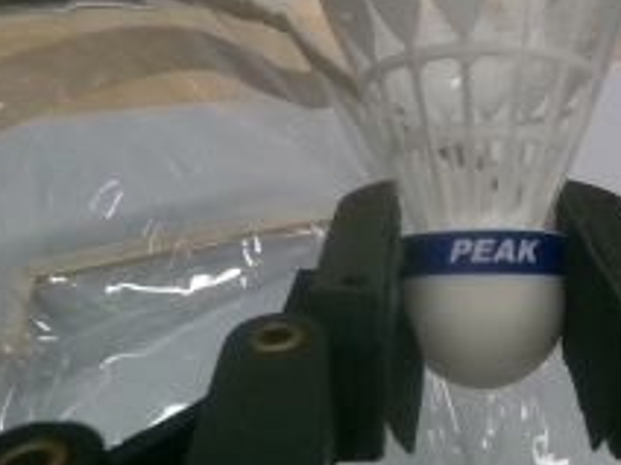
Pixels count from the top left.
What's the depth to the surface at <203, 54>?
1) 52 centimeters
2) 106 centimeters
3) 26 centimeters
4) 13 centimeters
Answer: 3)
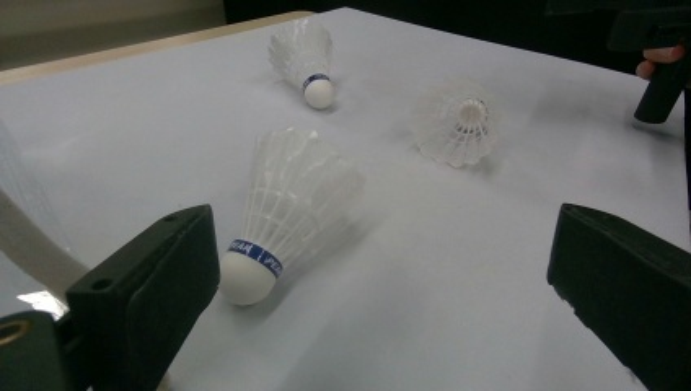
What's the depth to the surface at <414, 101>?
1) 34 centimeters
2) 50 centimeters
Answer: 1)
